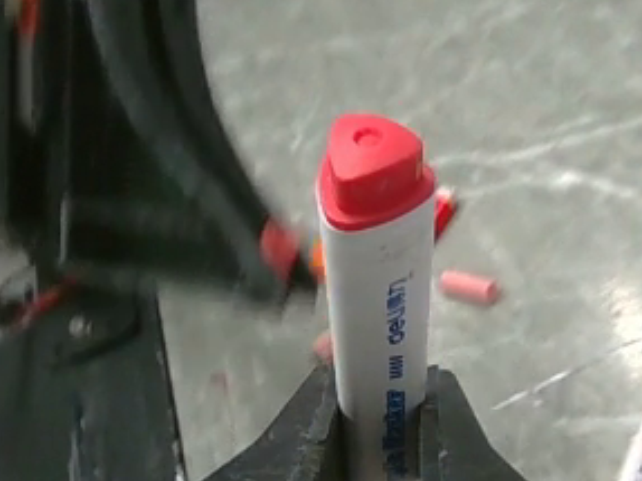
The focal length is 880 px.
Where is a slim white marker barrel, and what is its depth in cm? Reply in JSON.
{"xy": [376, 182], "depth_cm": 9.0}
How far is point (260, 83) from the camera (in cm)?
64.4
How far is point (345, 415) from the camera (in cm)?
12.4
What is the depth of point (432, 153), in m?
0.55
